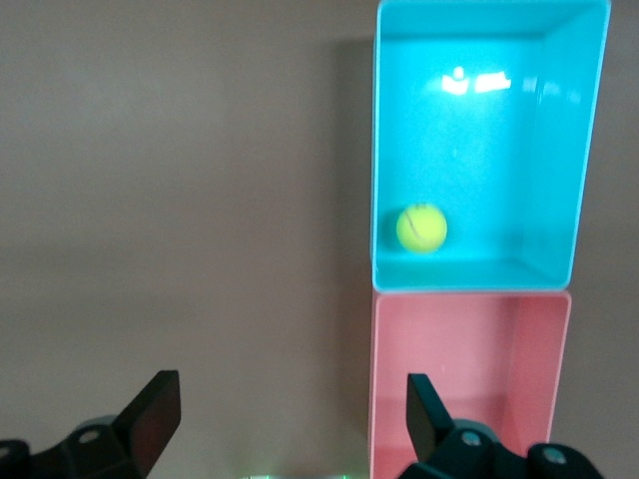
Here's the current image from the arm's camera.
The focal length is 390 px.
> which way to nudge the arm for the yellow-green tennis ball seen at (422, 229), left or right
Right
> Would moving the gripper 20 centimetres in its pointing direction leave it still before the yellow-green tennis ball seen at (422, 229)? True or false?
True
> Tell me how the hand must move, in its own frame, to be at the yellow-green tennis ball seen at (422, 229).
Right by 14.1 centimetres, then up by 3.7 centimetres, then forward by 32.8 centimetres
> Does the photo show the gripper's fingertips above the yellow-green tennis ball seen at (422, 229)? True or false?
False
